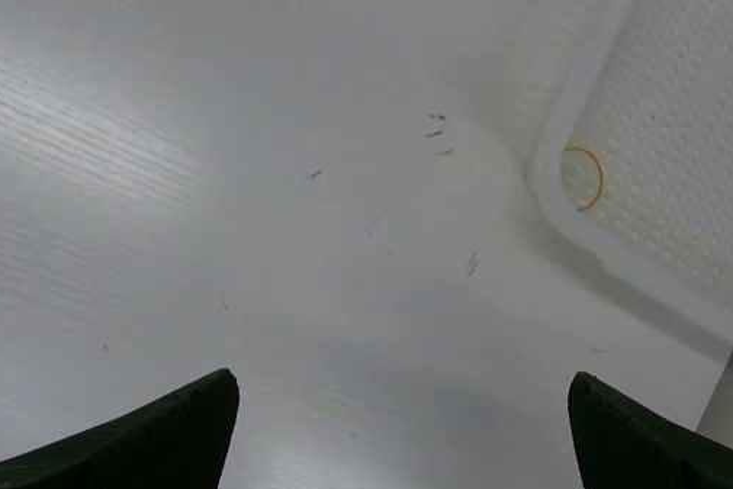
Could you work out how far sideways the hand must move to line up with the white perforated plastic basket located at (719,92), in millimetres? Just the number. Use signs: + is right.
+218
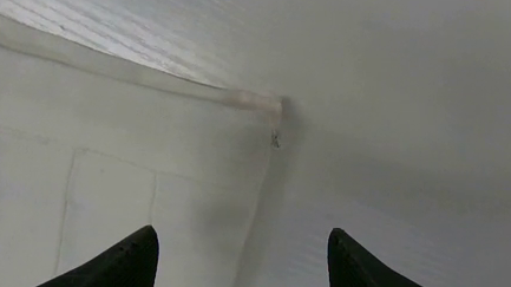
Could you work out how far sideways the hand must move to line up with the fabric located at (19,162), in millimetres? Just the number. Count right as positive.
-95
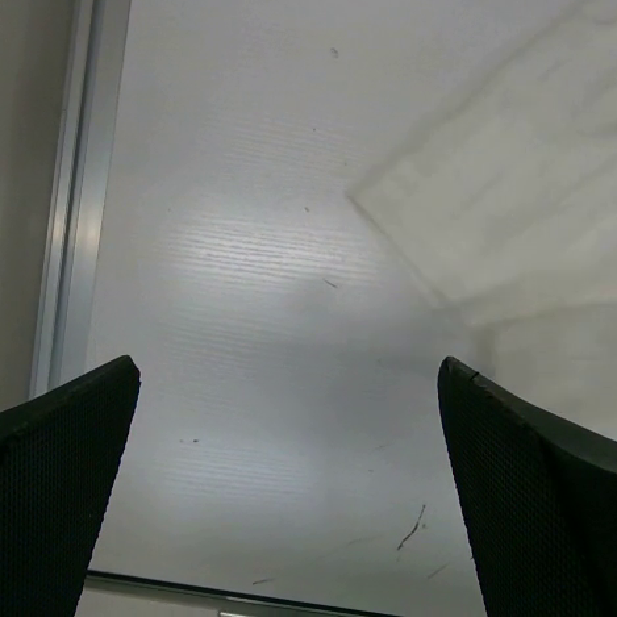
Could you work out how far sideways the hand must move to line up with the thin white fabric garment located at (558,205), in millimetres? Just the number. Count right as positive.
+191
